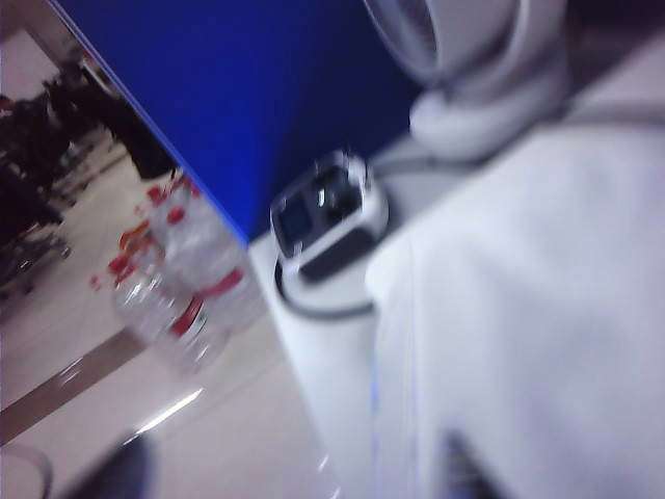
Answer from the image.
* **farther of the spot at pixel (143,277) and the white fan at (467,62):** The spot at pixel (143,277).
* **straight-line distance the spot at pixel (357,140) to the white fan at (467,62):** 20.5 cm.
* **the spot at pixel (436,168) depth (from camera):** 64.3 cm.
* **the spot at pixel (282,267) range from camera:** 65.0 cm.
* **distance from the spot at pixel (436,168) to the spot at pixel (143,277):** 130.7 cm.
